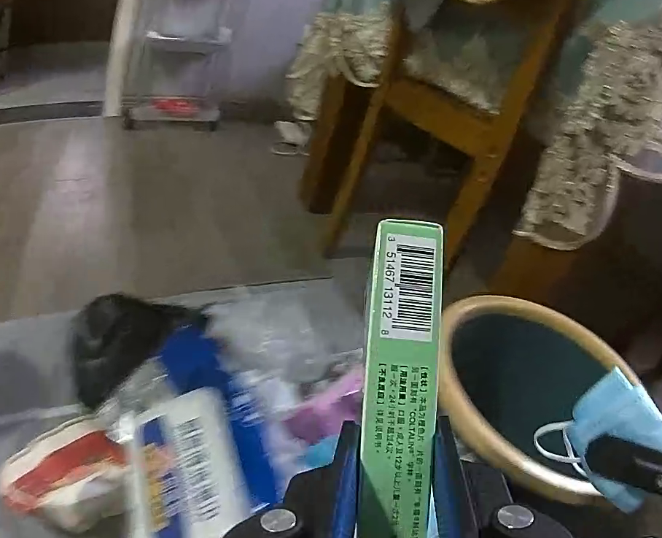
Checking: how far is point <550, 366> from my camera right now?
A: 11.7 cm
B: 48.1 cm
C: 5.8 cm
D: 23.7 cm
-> B
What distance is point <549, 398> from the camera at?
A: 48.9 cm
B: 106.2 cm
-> A
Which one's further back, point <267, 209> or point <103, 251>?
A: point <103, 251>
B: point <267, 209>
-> B
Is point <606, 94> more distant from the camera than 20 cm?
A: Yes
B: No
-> A
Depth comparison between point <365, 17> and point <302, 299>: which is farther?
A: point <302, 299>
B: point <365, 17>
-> B
